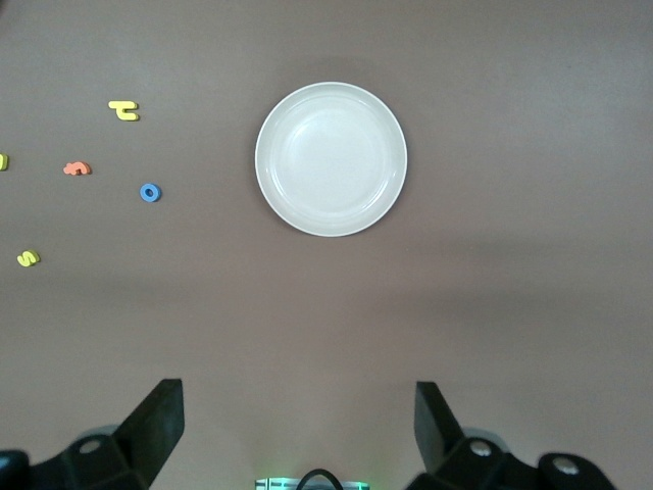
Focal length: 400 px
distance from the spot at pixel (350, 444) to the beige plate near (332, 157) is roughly 464 mm
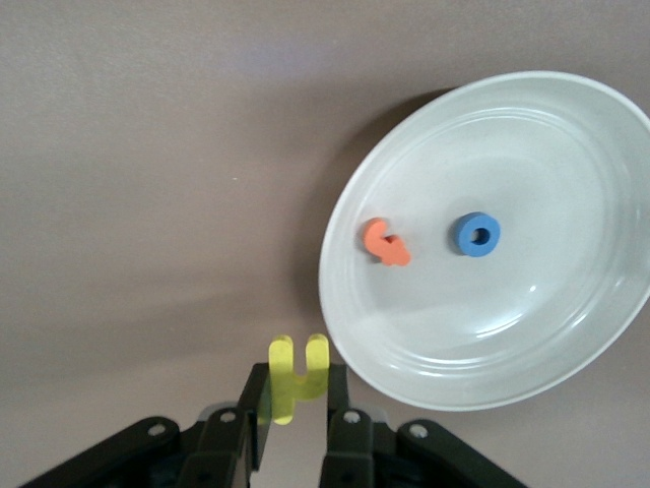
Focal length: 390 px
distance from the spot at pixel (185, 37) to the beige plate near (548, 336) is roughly 269 mm
